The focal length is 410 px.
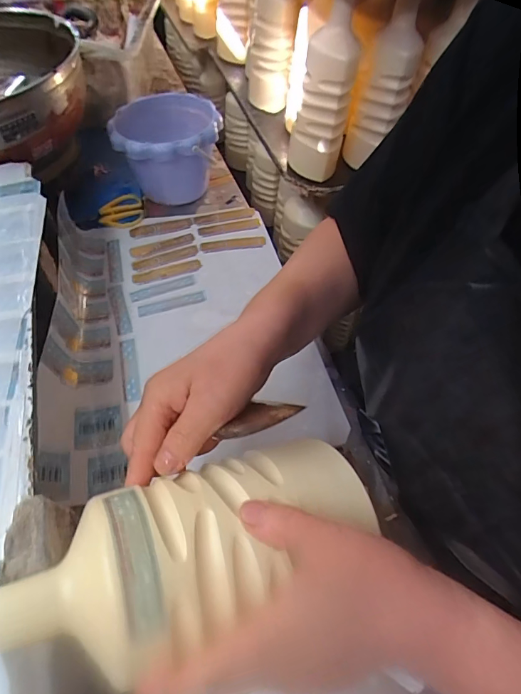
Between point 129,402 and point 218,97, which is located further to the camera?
point 218,97

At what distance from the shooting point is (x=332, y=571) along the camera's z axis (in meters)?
0.219

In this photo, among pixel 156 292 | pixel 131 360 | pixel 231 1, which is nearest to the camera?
pixel 131 360

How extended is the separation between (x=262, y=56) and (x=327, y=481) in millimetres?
737

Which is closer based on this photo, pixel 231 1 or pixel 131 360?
pixel 131 360

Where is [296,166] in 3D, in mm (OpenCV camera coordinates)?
(56, -283, 636)

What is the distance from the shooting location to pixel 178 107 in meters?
0.605

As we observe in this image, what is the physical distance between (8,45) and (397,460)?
0.794 metres

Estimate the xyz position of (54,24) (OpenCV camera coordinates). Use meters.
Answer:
(-0.295, -0.462, 0.564)

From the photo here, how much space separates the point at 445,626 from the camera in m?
0.215

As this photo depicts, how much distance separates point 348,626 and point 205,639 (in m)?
0.072

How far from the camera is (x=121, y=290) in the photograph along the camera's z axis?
1.742 ft

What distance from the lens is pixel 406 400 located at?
299 millimetres

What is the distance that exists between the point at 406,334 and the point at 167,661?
0.236 metres

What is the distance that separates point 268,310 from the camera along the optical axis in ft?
1.002

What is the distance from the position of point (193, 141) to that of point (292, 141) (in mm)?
178

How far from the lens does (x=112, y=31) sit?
3.067 feet

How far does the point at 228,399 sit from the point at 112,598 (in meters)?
0.121

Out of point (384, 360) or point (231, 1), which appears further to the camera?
point (231, 1)

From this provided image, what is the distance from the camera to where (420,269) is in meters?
0.284

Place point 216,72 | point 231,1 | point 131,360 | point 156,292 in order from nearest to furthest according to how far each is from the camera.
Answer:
point 131,360
point 156,292
point 231,1
point 216,72

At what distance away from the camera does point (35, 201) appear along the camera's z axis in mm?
424

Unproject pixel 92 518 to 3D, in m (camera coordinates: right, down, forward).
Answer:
(-0.096, 0.097, 0.233)
